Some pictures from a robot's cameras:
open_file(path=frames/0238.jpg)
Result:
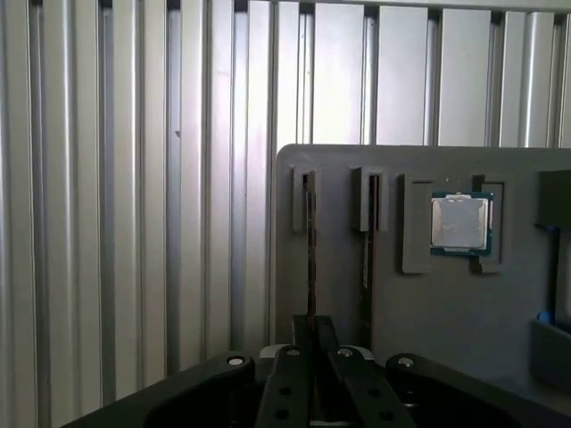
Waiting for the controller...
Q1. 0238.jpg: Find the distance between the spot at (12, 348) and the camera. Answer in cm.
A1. 21.3 centimetres

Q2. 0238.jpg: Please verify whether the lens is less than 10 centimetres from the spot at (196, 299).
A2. no

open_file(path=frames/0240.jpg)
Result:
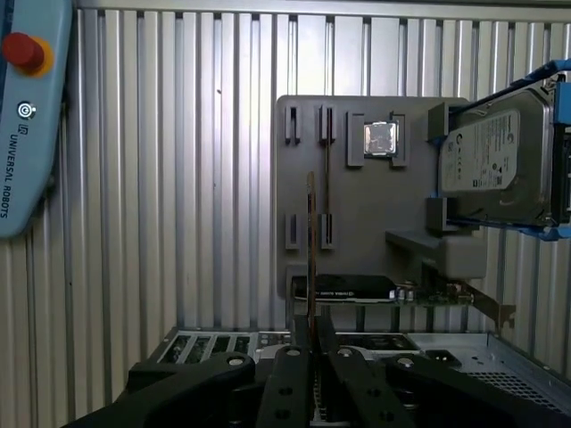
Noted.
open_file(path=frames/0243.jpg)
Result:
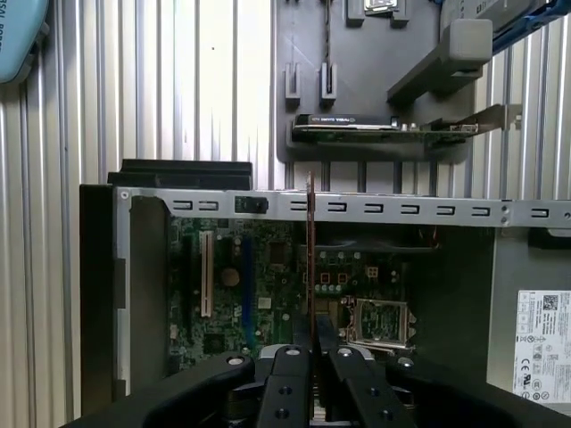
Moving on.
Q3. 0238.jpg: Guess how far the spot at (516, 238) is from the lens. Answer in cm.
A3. 21.5 centimetres

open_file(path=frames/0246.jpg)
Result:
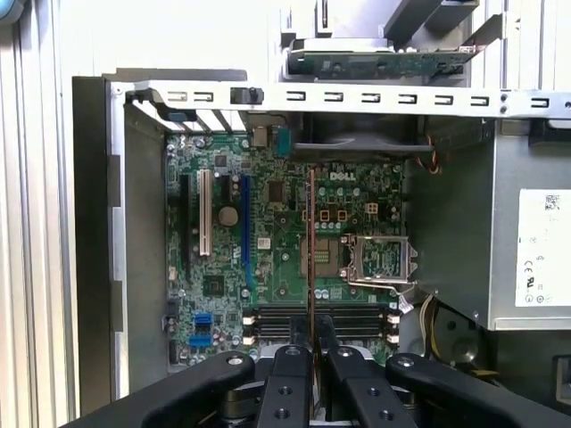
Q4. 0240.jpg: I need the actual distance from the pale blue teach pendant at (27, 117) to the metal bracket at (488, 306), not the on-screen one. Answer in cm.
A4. 43.6 centimetres

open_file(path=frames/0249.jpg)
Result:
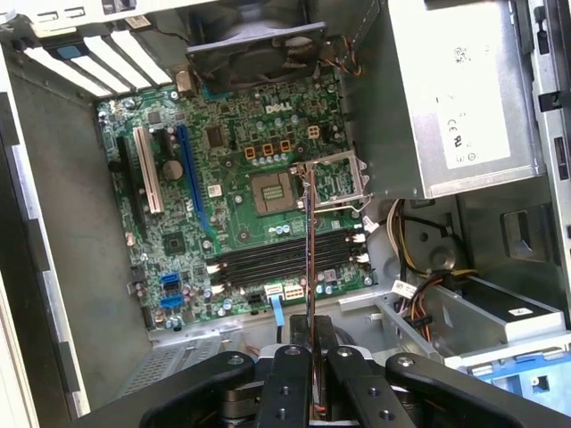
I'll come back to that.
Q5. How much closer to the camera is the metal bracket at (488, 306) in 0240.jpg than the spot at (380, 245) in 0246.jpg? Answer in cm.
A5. 9.2 centimetres

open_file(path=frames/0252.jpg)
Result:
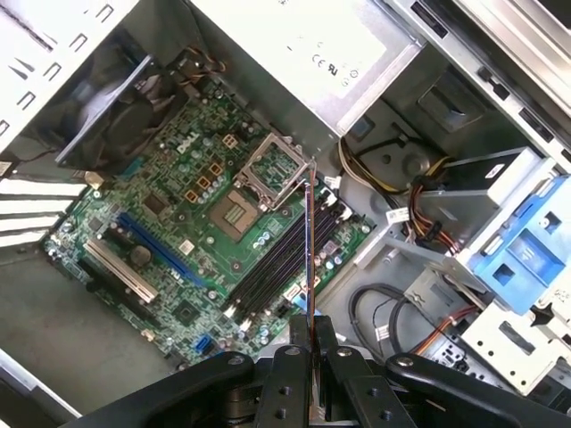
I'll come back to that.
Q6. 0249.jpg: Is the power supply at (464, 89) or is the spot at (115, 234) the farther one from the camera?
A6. the spot at (115, 234)

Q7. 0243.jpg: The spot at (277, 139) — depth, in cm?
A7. 36.9 centimetres

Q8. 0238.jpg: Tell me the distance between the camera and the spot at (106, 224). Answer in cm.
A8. 21.1 centimetres

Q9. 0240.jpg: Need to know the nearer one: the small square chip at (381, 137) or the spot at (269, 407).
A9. the spot at (269, 407)

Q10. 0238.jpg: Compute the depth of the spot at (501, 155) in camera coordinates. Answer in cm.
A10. 21.2 centimetres

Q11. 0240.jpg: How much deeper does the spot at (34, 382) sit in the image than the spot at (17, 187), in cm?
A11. 5.0 centimetres

